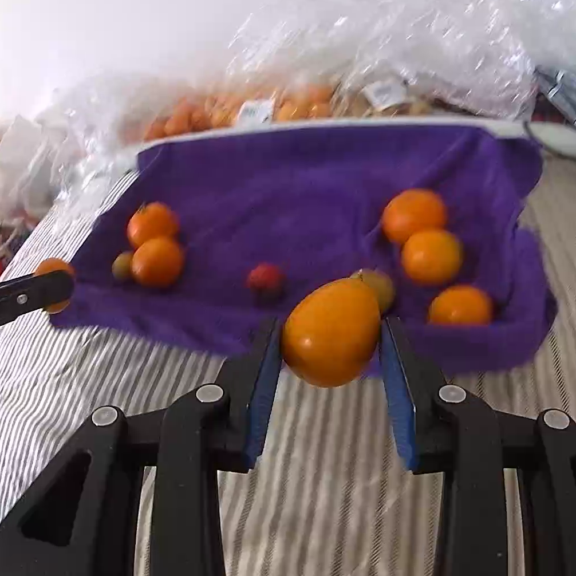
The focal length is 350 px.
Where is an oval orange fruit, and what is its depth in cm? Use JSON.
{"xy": [414, 211], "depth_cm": 21.6}
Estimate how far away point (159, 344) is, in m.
0.212
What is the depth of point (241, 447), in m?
0.064
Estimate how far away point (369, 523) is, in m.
0.120
